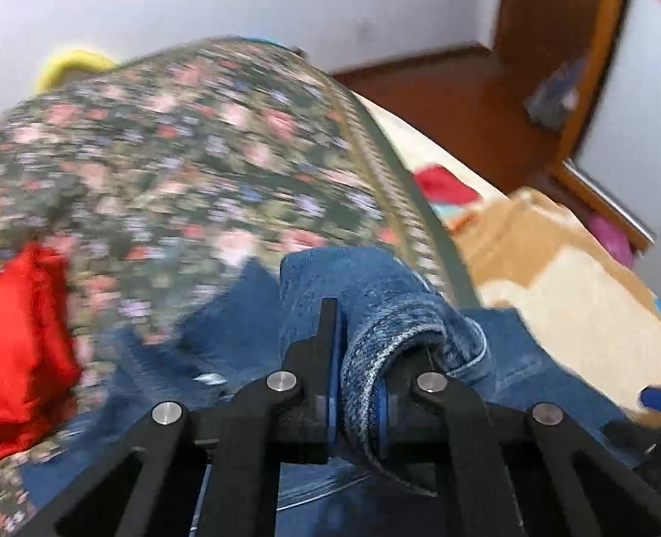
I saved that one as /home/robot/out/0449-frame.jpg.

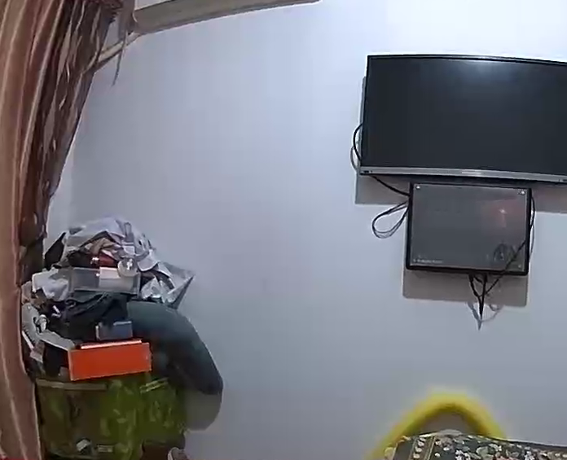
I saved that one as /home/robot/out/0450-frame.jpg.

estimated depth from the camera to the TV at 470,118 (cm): 152
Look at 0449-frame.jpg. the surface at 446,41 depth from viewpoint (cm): 170
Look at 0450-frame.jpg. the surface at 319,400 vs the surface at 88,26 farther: surface at 88,26
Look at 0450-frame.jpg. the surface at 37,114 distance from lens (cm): 187
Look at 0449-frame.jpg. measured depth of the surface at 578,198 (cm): 110
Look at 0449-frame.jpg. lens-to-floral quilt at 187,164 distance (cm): 45
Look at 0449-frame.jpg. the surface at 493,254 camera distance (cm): 36
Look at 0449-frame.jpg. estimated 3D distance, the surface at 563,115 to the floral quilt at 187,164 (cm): 141
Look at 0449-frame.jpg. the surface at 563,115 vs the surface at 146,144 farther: surface at 563,115
